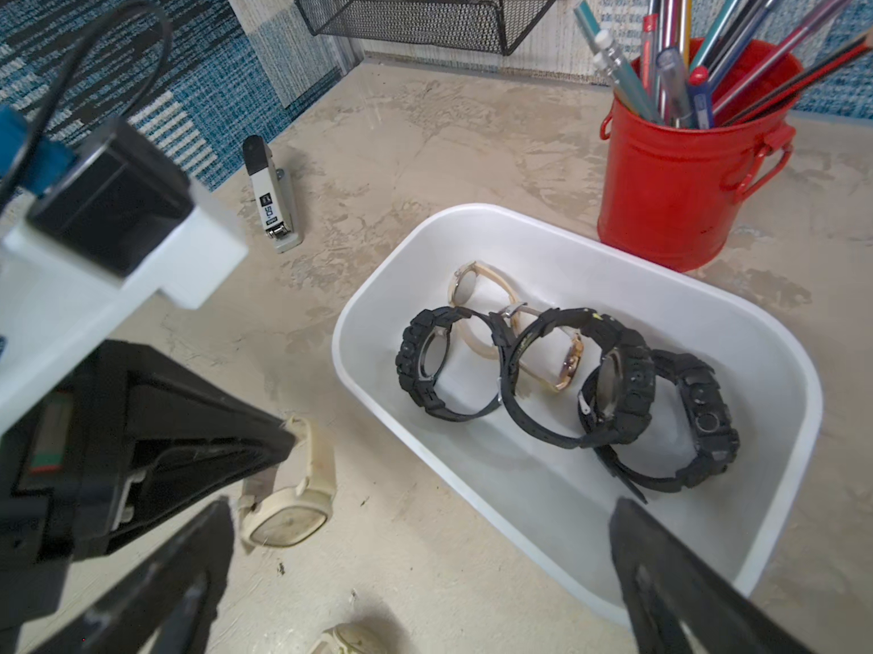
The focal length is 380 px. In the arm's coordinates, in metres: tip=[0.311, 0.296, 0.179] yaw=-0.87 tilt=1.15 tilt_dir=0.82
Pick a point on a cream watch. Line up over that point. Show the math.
Cream watch: at (281, 517)
Where the gripper would land: (495, 589)
Gap right in the picture ≈ -0.082 m
Gap up in the picture ≈ 0.019 m
Picture right, in the arm's axes = (cos(yaw), sin(yaw)) = (cos(-0.87), sin(-0.87)) = (0.645, -0.764)
Picture up, in the arm's axes = (-sin(yaw), cos(yaw)) = (0.764, 0.645)
Move = gap right × picture right + gap up × picture up = -0.082 × (0.645, -0.764) + 0.019 × (0.764, 0.645) = (-0.038, 0.075) m
Goal = tip + move = (0.311, 0.296) + (-0.038, 0.075) = (0.273, 0.371) m
Distance to move = √((-0.038)² + 0.075²) = 0.084 m
Lined up to begin with (within 0.02 m)? 0.084 ≥ 0.02, so no
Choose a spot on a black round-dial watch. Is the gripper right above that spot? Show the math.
Black round-dial watch: at (683, 368)
Where the gripper would land: (495, 589)
Gap right in the picture ≈ 0.121 m
Gap up in the picture ≈ 0.090 m
Picture right, in the arm's axes = (cos(yaw), sin(yaw)) = (cos(-0.87), sin(-0.87)) = (0.645, -0.764)
Picture up, in the arm's axes = (-sin(yaw), cos(yaw)) = (0.764, 0.645)
Move = gap right × picture right + gap up × picture up = 0.121 × (0.645, -0.764) + 0.090 × (0.764, 0.645) = (0.147, -0.034) m
Goal = tip + move = (0.311, 0.296) + (0.147, -0.034) = (0.458, 0.262) m
Distance to move = √(0.147² + (-0.034)²) = 0.151 m
Lined up (within 0.02 m)? 0.151 ≥ 0.02, so no
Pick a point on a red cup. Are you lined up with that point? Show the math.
Red cup: at (679, 174)
Where the gripper would land: (495, 589)
Gap right in the picture ≈ 0.145 m
Gap up in the picture ≈ 0.189 m
Picture right, in the arm's axes = (cos(yaw), sin(yaw)) = (cos(-0.87), sin(-0.87)) = (0.645, -0.764)
Picture up, in the arm's axes = (-sin(yaw), cos(yaw)) = (0.764, 0.645)
Move = gap right × picture right + gap up × picture up = 0.145 × (0.645, -0.764) + 0.189 × (0.764, 0.645) = (0.238, 0.011) m
Goal = tip + move = (0.311, 0.296) + (0.238, 0.011) = (0.549, 0.307) m
Distance to move = √(0.238² + 0.011²) = 0.238 m
Lined up (within 0.02 m)? 0.238 ≥ 0.02, so no
